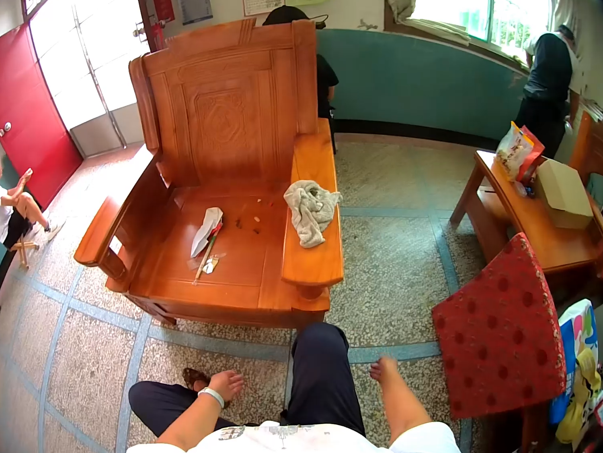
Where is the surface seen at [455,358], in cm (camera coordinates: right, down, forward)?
(63.3, 53.1, 75.7)

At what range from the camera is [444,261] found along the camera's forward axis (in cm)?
116.5

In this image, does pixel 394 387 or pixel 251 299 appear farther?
pixel 251 299

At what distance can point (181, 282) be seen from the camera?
72.6 centimetres

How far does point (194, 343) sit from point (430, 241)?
1313 millimetres

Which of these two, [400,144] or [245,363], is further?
[400,144]

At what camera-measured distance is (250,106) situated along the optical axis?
0.84 metres

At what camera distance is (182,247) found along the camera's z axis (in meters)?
0.83

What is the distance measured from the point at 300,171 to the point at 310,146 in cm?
13.9

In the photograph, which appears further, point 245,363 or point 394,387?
point 245,363

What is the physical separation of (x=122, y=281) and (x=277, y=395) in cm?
73.2

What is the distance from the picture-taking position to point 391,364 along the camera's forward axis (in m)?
0.53

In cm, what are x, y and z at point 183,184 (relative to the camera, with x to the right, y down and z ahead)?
(-51.7, -18.7, 99.3)

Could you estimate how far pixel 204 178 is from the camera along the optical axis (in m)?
0.98

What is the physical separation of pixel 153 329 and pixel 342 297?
93.5cm

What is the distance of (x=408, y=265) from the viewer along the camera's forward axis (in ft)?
3.83

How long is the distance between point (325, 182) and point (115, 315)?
130.6 centimetres

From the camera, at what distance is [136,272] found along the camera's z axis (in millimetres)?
745

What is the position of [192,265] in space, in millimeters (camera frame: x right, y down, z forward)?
(-368, 131, 772)

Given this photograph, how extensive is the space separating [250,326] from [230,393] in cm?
49.7

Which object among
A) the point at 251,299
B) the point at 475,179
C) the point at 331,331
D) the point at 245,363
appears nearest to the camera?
the point at 331,331

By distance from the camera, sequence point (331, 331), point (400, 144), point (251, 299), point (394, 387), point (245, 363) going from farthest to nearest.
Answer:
point (400, 144) > point (245, 363) > point (251, 299) > point (331, 331) > point (394, 387)

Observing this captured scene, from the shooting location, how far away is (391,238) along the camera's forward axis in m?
1.27
